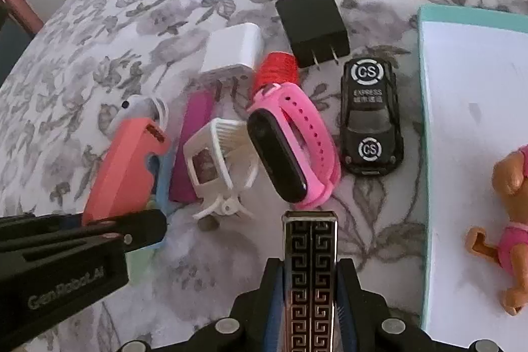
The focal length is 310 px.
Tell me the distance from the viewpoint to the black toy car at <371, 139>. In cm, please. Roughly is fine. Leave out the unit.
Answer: 15
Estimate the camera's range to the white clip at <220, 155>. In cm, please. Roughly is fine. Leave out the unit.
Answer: 13
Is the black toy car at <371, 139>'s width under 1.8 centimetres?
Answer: No.
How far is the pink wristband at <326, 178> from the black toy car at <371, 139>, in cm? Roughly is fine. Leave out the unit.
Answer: 3
